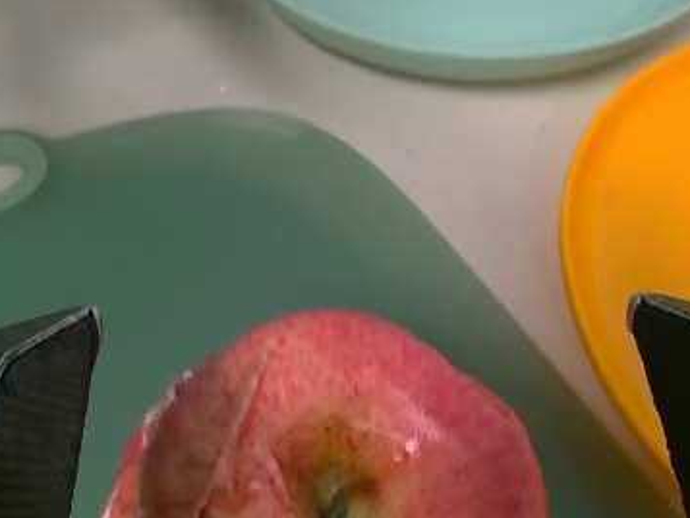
Prompt: From the camera, how far is the surface at (356,190)?
Response: 9.2 inches or so.

Prompt: What margin of depth does the surface at (665,176) have over the surface at (416,491)?
Response: About 5.0 inches.

Prompt: whether the surface at (288,227) is farther from the viewer than the surface at (207,428)
Write 1 for yes and 0 for no.
Response: 1

Prompt: Which of these two is further from the camera: the surface at (2,182), the surface at (74,402)?
Response: That would be the surface at (2,182).

Prompt: Between the surface at (356,190) and the surface at (665,176), how far is it?
Response: It comes to 3.6 inches.

Prompt: How much is the distance from the surface at (2,182) to the surface at (207,428)?
Response: About 6.2 inches, straight-line.

